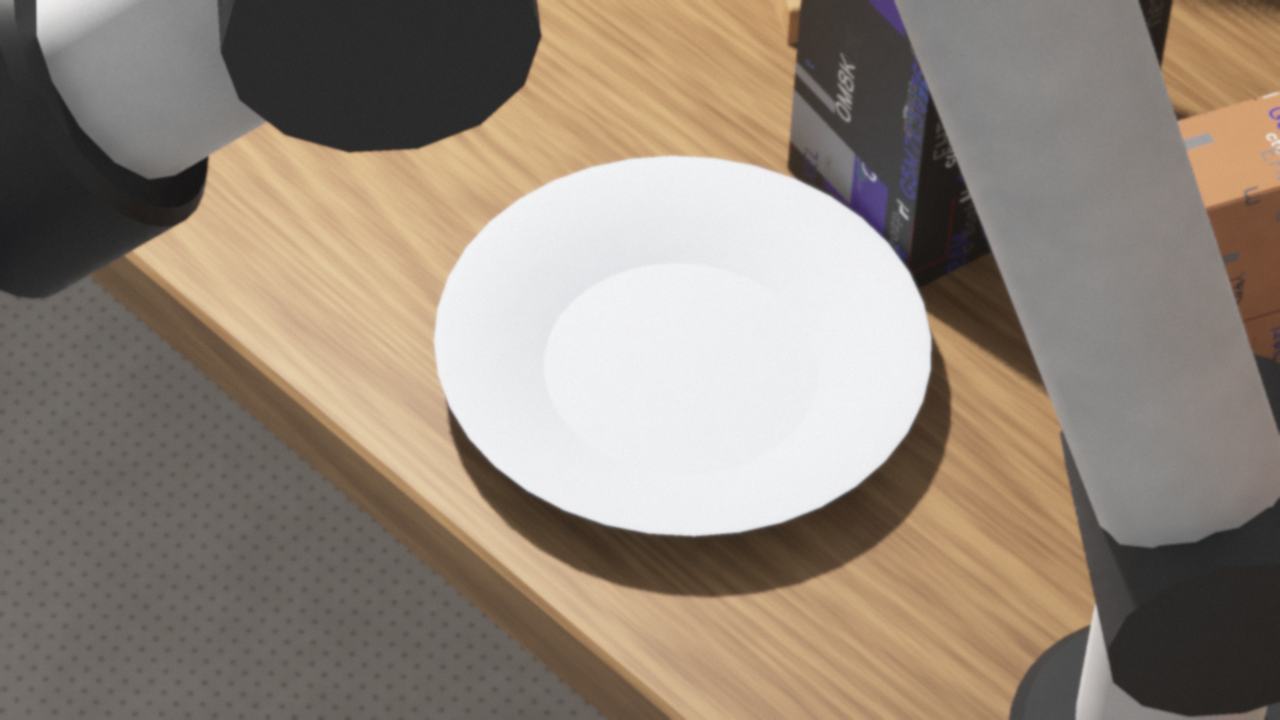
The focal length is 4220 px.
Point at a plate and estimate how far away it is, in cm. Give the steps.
Pixel: (682, 345)
Edge pixels: (435, 345), (929, 345)
Apparent size = 929 − 435 = 494 px
Actual size ≈ 14.7 cm
Distance from the camera = focal length × actual size / apparent size = 4220 × 14.7 / 494 = 125.6 cm
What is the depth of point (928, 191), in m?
1.258
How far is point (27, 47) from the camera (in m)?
0.877
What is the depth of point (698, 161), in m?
1.302
